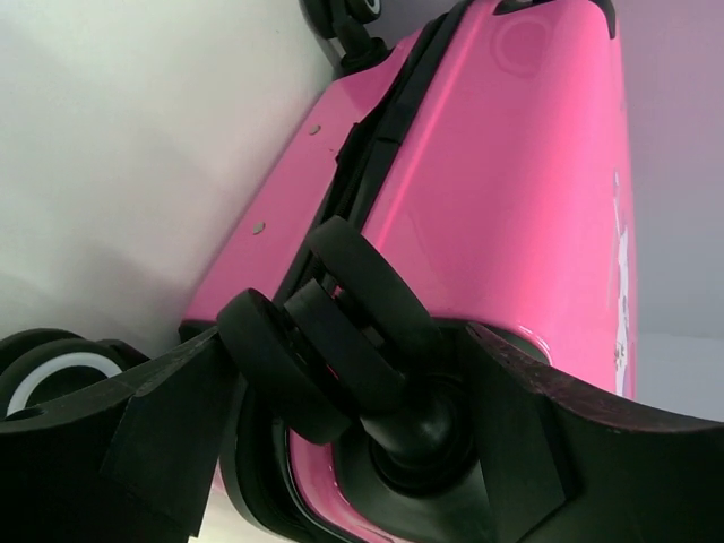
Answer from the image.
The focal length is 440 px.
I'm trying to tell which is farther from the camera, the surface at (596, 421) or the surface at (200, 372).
the surface at (200, 372)
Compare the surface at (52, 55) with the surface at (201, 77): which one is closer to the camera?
the surface at (52, 55)
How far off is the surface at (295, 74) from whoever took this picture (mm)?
357 millimeters
